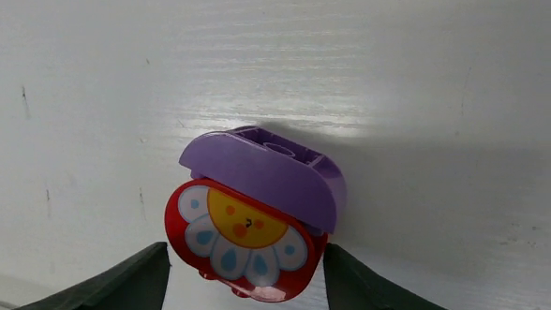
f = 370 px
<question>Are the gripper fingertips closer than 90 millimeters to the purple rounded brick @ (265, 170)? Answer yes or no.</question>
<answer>Yes.</answer>
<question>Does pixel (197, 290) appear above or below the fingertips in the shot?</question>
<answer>Below.</answer>
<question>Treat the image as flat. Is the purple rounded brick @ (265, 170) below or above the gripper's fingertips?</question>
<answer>Above.</answer>
